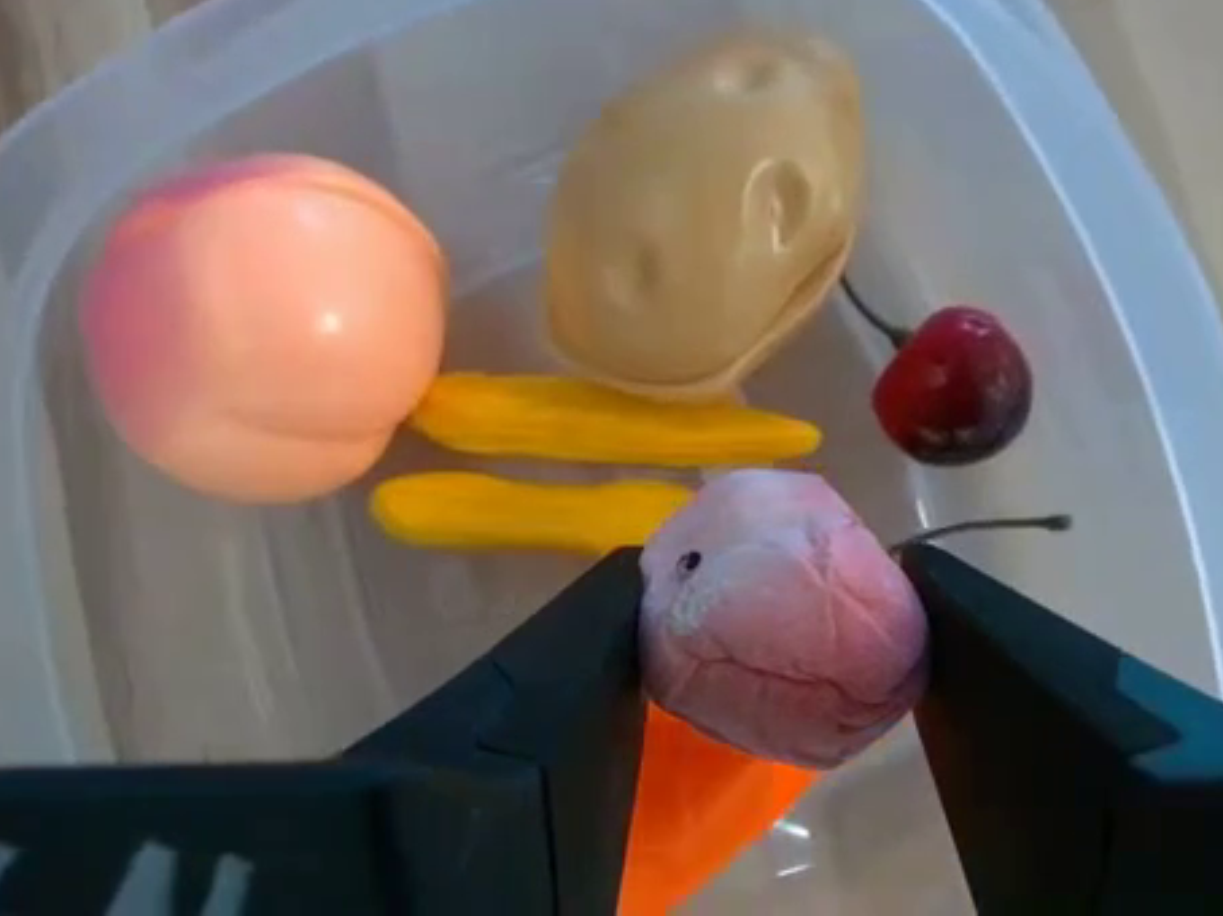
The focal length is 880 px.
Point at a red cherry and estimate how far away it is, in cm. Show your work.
Pixel: (952, 383)
Edge pixels: (878, 378), (1017, 344)
Size in pixels = sqrt((1017 - 878)^2 + (378 - 344)^2) = 143 px
Real size ≈ 2.0 cm
Distance from the camera = focal length * real size / size in pixels = 880 * 2.0 / 143 = 12.3 cm
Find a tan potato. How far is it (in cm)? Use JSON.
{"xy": [701, 211], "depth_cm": 11.6}
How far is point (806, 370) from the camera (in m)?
0.142
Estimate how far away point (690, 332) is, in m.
0.118
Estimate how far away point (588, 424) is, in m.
0.137
